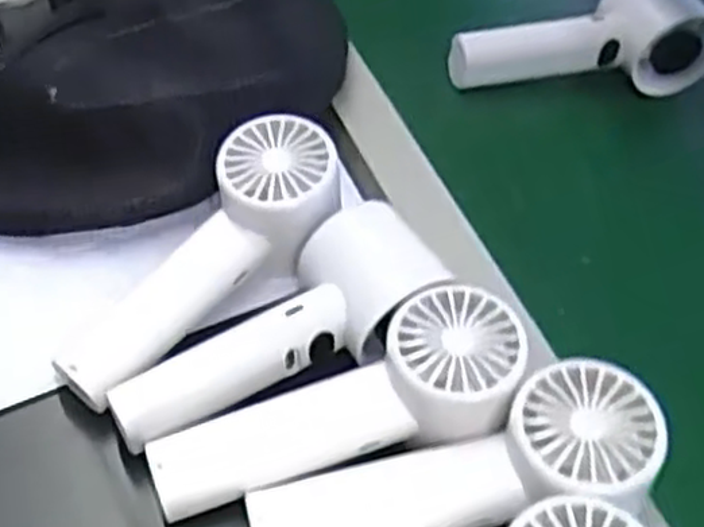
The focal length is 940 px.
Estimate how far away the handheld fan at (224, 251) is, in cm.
41.9
